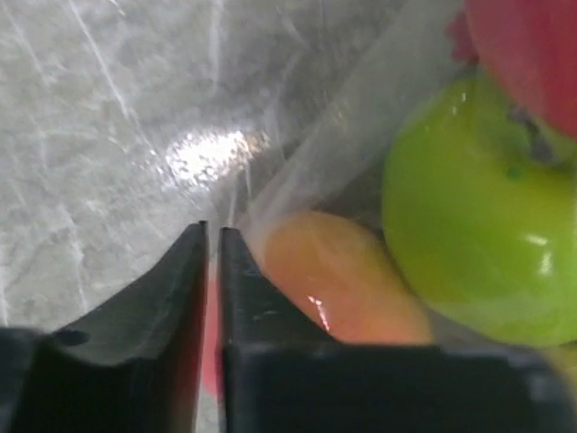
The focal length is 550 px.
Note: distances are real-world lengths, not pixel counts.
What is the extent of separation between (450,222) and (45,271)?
0.551 ft

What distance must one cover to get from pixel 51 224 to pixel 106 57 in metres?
0.076

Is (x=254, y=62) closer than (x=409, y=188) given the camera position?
No

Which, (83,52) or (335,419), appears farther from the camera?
(83,52)

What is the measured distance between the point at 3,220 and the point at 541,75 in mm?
201

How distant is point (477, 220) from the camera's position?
153 millimetres

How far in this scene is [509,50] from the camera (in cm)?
12.5

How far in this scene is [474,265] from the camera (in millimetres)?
157

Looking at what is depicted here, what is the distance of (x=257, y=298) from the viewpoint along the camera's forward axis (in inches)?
3.79

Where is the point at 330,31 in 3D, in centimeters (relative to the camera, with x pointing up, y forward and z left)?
(6.3, 18.7, -1.4)

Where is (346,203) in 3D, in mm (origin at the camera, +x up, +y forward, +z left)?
(5, 218, -22)

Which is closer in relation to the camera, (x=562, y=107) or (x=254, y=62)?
(x=562, y=107)

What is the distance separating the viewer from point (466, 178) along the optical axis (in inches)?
6.04

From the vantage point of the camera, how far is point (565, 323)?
15.6 centimetres

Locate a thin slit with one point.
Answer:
[213,243]

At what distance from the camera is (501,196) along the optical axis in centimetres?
14.9

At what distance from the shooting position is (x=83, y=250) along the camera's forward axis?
227 millimetres

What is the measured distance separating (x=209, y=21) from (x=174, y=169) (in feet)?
0.191
